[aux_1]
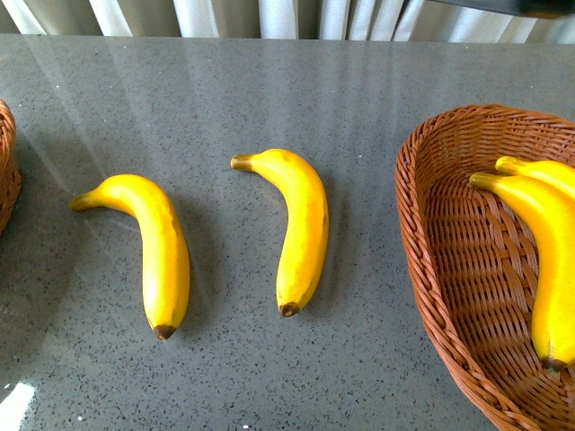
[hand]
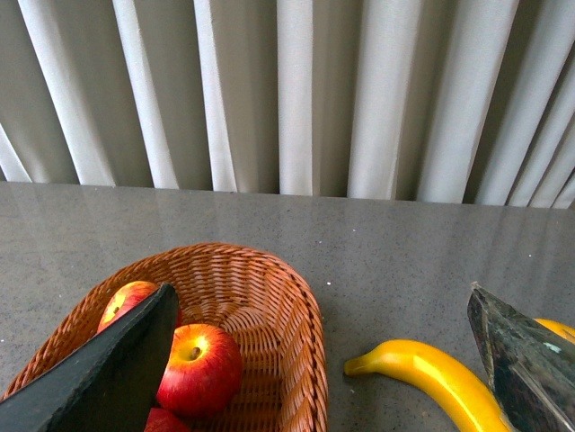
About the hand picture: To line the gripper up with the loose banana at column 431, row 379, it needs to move 12.0 centimetres right.
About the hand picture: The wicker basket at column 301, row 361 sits 22.5 centimetres from the gripper's fingertips.
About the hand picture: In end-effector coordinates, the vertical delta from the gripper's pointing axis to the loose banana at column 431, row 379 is 21.0 centimetres down.
